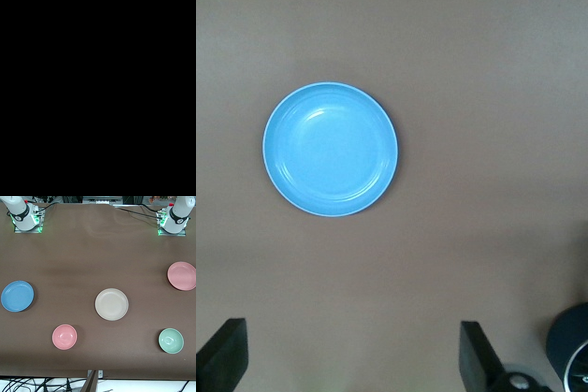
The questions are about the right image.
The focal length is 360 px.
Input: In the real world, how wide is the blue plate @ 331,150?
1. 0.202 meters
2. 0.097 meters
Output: 1
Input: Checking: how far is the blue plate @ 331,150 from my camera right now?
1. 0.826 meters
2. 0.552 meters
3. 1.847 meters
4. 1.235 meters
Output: 2
